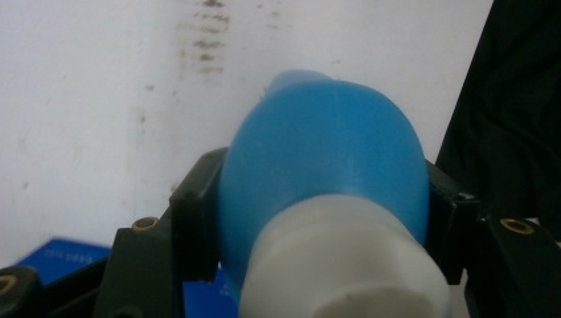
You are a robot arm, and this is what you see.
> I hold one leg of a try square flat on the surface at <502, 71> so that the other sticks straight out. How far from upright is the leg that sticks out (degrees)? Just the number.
27
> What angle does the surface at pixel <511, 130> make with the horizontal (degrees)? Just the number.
24
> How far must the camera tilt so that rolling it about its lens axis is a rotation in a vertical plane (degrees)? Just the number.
73
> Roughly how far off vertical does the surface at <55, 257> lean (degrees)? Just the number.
2
